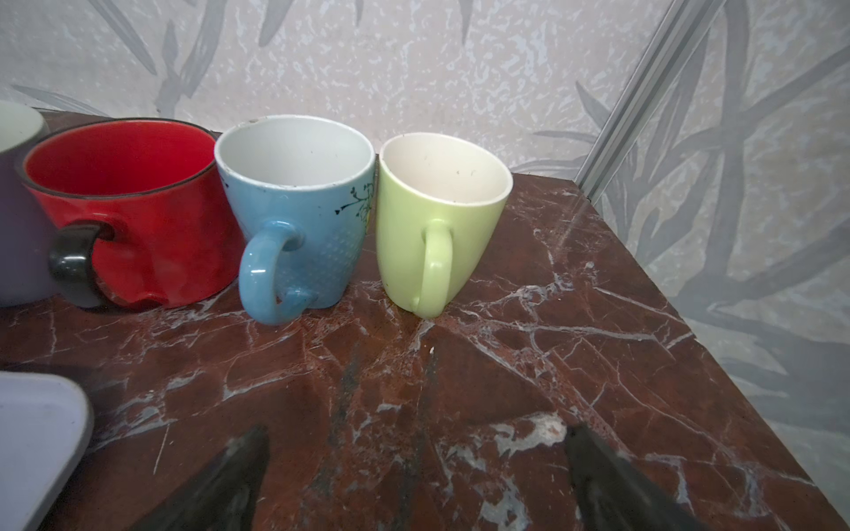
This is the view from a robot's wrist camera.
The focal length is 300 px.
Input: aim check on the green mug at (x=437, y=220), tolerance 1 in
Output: no
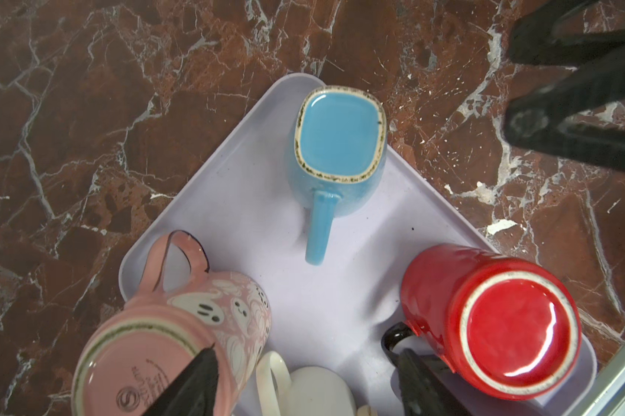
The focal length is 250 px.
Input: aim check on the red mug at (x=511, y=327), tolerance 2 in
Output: no
